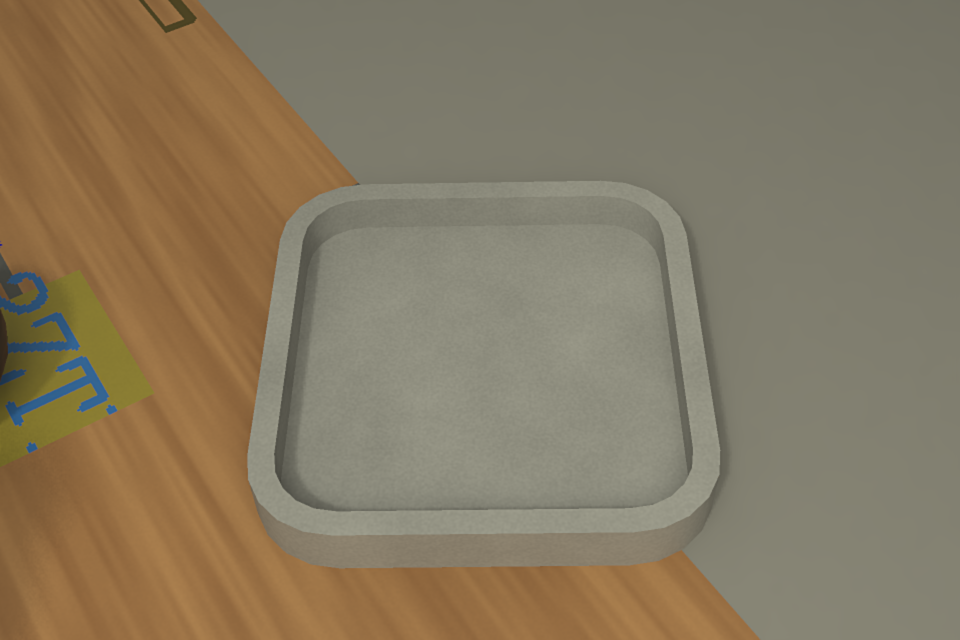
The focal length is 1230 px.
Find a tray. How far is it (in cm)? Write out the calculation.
Pixel: (483, 379)
Endpoints: (259, 376), (707, 372)
Size in the image = sqrt((707 - 259)**2 + (376 - 372)**2) = 448 px
Actual size ~ 9.7 cm
Distance = focal length * actual size / size in the image = 1230 * 9.7 / 448 = 26.6 cm
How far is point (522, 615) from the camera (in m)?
0.242
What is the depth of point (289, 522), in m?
0.242
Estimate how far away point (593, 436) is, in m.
0.266
